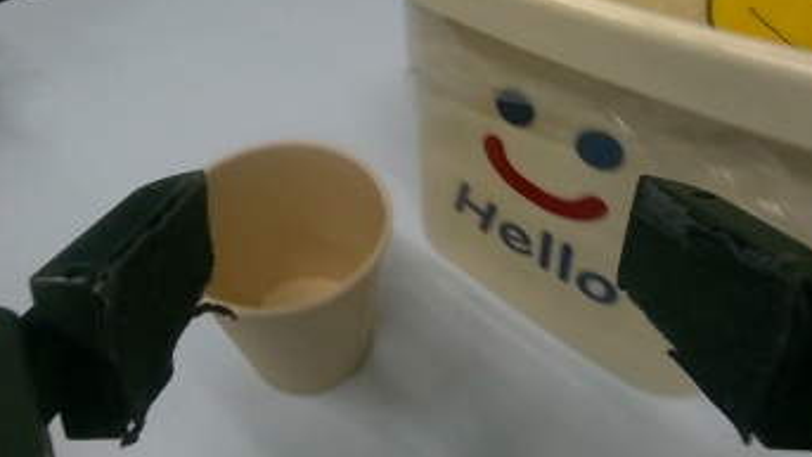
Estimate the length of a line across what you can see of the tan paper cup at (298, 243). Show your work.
Real size ≈ 9.6 cm
Opposite edges: (298, 143), (298, 391)
Size in the image = 391 - 143 = 248 px
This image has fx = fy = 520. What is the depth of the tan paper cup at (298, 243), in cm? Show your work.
Distance from the camera = focal length * real size / size in the image = 520 * 9.6 / 248 = 20.1 cm
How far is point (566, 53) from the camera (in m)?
0.129
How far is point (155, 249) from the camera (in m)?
0.074
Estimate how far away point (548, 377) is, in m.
0.207
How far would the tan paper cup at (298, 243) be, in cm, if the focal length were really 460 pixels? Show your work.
Distance from the camera = focal length * real size / size in the image = 460 * 9.6 / 248 = 17.8 cm
